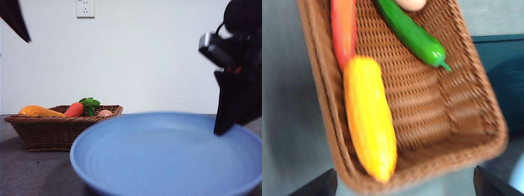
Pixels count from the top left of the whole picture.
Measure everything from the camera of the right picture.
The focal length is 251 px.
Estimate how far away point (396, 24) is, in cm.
33.6
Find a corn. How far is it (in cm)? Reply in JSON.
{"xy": [369, 116], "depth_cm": 24.7}
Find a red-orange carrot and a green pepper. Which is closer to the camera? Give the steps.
Red-orange carrot: pixel (343, 19), depth ≈ 29.3 cm
Green pepper: pixel (408, 28), depth ≈ 33.4 cm
Compare the depths: 29.3 < 33.4
Closer: red-orange carrot
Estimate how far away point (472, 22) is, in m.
0.422
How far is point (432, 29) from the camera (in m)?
0.362
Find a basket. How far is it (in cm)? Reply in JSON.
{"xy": [477, 113], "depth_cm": 32.0}
